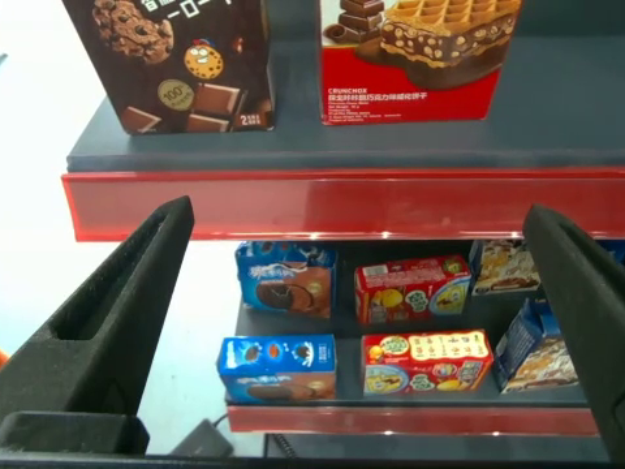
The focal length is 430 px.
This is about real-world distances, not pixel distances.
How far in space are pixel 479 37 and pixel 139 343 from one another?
0.666 ft

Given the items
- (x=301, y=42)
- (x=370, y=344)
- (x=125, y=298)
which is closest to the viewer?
(x=125, y=298)

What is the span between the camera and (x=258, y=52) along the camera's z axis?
21.4 cm

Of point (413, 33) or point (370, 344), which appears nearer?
point (413, 33)

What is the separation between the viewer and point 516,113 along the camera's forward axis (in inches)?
9.58

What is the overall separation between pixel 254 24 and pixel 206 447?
3.396 ft

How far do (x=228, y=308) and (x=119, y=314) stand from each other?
1283 mm

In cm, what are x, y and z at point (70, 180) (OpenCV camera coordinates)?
(-13.4, -3.0, 23.9)

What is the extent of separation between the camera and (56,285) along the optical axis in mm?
1434

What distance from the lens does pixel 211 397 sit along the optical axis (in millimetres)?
1159

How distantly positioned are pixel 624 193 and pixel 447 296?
362 mm

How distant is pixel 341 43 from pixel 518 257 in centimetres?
44.8

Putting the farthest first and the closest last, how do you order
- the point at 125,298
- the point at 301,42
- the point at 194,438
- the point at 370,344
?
the point at 194,438 > the point at 370,344 > the point at 301,42 > the point at 125,298

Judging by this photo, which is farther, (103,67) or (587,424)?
(587,424)

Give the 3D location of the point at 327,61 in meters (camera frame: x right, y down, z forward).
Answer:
(0.008, -0.088, 0.216)

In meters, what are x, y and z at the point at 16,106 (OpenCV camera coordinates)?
(-1.415, -0.613, 2.059)

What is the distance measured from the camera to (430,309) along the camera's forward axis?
583mm

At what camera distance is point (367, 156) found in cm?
22.8

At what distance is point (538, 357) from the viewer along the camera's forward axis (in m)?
0.450

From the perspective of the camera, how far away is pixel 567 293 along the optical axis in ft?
0.337

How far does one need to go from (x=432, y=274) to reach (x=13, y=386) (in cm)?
52.8

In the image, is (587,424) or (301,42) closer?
(301,42)

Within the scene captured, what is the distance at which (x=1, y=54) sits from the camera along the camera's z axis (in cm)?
234.2
